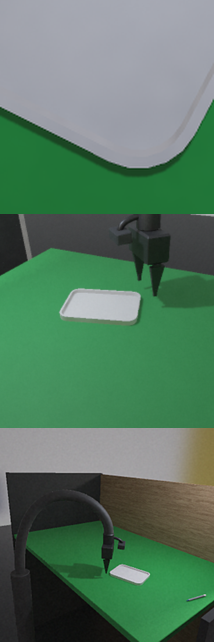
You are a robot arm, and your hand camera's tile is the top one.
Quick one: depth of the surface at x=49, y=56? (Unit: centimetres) 15.3
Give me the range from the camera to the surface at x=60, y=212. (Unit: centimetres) 16.8
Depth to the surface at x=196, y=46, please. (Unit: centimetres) 14.8
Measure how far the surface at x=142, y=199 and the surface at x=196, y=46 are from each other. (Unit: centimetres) 6.3
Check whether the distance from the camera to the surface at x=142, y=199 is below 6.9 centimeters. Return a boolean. False
